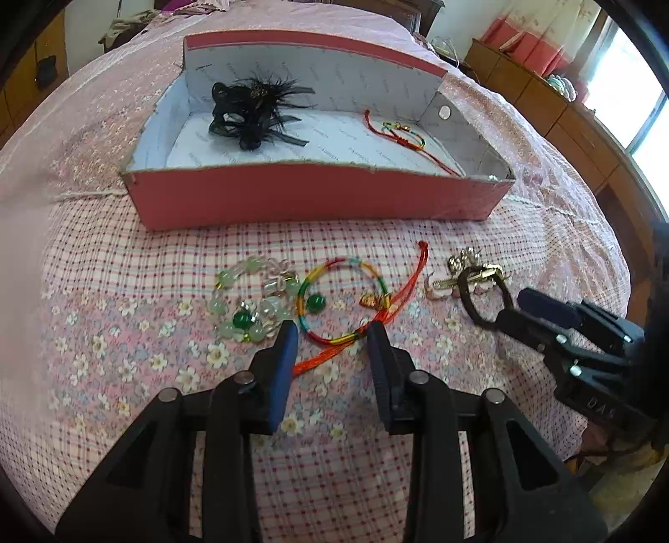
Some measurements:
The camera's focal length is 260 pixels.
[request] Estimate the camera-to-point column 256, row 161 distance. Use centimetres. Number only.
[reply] 10.5
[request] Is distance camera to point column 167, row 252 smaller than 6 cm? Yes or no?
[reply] No
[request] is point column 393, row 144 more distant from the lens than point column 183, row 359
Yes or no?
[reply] Yes
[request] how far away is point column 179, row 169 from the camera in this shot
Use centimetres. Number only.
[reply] 9.6
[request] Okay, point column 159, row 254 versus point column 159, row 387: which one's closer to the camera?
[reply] point column 159, row 387
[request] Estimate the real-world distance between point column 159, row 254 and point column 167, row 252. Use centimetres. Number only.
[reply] 0.6
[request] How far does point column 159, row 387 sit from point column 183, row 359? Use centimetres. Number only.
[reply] 1.9
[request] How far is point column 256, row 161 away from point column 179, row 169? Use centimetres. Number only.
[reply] 3.7
